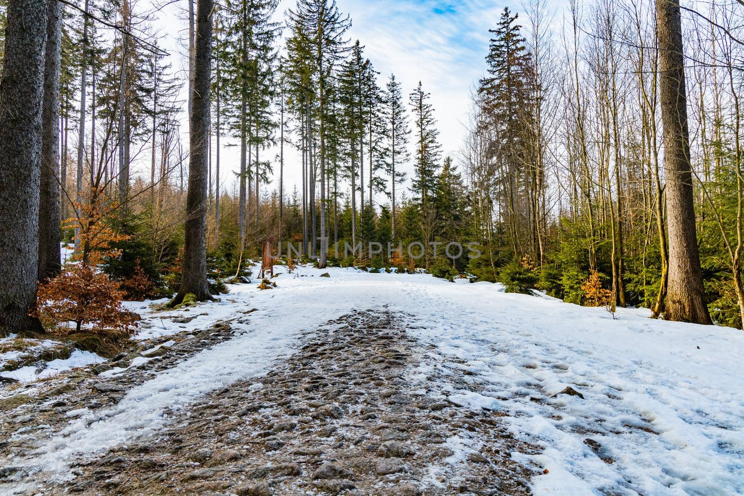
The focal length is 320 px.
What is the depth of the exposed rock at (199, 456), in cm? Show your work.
Edge pixels: (191, 460), (211, 451)
Physical size ~ 12.6 cm
Size in pixels = sqrt((211 - 191)**2 + (460 - 451)**2) = 22 px
Distance = focal length * physical size / size in pixels = 320 * 12.6 / 22 = 183.3 cm
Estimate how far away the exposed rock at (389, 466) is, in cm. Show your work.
Edge pixels: (374, 471), (404, 466)
Physical size ~ 15.7 cm
Size in pixels = sqrt((404 - 374)**2 + (471 - 466)**2) = 30 px
Distance = focal length * physical size / size in pixels = 320 * 15.7 / 30 = 167.5 cm
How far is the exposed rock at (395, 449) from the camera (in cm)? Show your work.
Edge pixels: (378, 451), (413, 450)
Physical size ~ 20.0 cm
Size in pixels = sqrt((413 - 378)**2 + (451 - 450)**2) = 35 px
Distance = focal length * physical size / size in pixels = 320 * 20.0 / 35 = 182.9 cm
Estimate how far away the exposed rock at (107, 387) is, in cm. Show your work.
Edge pixels: (93, 388), (125, 388)
Physical size ~ 28.7 cm
Size in pixels = 125 - 93 = 32 px
Distance = focal length * physical size / size in pixels = 320 * 28.7 / 32 = 287.0 cm
